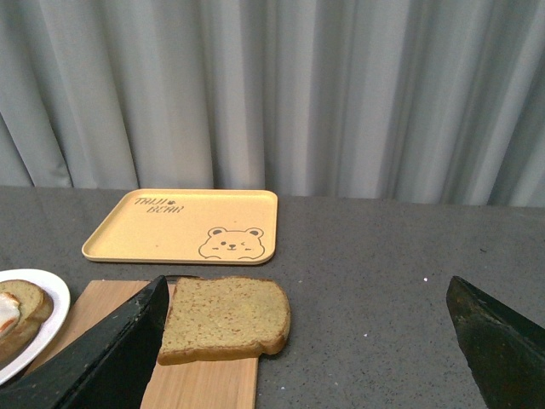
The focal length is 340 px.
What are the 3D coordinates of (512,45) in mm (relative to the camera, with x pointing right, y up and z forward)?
(400, 273, 562)

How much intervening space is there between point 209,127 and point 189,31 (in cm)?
17.3

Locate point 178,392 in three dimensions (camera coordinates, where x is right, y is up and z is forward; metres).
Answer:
(-0.094, -0.182, 0.334)

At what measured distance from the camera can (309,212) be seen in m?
0.664

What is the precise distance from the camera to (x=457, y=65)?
571mm

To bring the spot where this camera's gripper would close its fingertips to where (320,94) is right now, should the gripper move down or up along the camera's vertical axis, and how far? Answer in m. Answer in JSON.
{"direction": "up", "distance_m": 0.232}

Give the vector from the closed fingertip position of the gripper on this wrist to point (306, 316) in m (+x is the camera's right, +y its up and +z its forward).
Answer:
(0.035, -0.115, 0.332)

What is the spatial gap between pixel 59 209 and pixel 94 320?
14.39 inches

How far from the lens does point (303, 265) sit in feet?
1.705

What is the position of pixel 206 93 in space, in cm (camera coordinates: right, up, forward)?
(-12.6, 21.9, 64.2)

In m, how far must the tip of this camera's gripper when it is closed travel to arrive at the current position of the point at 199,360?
0.310

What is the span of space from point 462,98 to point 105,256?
66.0 cm

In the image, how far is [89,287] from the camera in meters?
0.461

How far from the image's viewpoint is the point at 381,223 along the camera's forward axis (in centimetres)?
62.3

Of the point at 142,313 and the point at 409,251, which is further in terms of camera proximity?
the point at 409,251

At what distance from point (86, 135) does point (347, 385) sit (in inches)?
24.93

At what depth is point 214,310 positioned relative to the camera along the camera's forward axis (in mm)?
401

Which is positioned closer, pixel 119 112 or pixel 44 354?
pixel 44 354

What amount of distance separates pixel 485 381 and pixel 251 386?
0.297 meters

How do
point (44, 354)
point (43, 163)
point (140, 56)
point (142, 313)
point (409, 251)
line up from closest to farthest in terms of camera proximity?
point (142, 313), point (44, 354), point (409, 251), point (140, 56), point (43, 163)

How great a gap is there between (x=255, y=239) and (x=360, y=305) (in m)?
0.209

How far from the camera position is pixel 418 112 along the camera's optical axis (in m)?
0.648

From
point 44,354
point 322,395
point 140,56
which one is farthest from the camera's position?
point 140,56

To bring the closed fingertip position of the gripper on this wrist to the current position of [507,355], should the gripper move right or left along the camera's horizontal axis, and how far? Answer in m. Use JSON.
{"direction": "right", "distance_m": 0.045}

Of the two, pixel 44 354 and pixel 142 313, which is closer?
pixel 142 313

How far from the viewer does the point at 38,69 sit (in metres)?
0.633

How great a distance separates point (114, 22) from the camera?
58.0 cm
